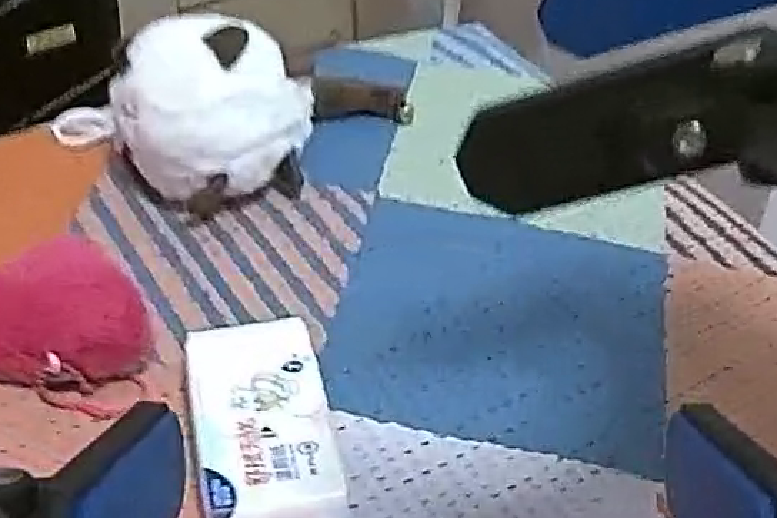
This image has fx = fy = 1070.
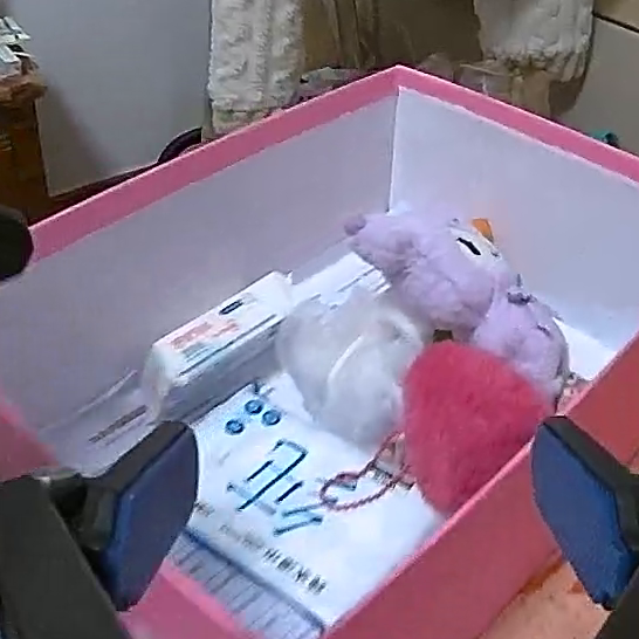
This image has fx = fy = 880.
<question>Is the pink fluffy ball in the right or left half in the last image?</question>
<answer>right</answer>
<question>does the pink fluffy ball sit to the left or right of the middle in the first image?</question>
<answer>left</answer>
